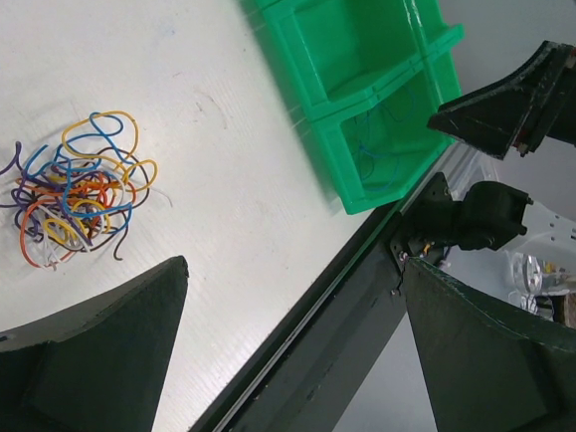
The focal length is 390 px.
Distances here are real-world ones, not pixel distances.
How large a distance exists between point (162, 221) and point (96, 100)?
10.9 cm

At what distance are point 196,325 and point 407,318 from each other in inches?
13.95

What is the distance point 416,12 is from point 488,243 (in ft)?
1.01

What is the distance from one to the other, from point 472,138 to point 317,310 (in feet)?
0.84

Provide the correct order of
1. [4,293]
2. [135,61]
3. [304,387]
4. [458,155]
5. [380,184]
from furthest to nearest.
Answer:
[458,155]
[380,184]
[304,387]
[135,61]
[4,293]

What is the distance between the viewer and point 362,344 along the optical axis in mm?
516

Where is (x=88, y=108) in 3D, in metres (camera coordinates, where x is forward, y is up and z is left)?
(0.303, 0.083, 0.154)

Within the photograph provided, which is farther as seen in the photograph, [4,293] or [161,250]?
[161,250]

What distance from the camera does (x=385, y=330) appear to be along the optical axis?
55.0 cm

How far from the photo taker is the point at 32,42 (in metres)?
0.28

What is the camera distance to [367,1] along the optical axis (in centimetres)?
48.1

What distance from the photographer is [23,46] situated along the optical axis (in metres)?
0.28

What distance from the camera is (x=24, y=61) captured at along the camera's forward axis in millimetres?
276

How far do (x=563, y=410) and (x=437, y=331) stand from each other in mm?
53

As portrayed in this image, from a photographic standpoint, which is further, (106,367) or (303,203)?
(303,203)

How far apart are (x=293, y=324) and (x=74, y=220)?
269 mm

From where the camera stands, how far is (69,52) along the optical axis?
29.5cm

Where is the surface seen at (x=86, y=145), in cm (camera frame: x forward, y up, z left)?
(30.2, 5.4, 15.5)

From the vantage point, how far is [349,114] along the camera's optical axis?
0.42 m

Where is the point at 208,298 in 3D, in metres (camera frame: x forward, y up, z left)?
(0.371, -0.078, 0.075)

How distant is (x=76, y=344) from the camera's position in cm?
7.6

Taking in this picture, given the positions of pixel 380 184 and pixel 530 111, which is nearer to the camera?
pixel 530 111

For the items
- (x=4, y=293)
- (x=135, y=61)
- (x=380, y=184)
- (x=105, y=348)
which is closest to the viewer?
(x=105, y=348)
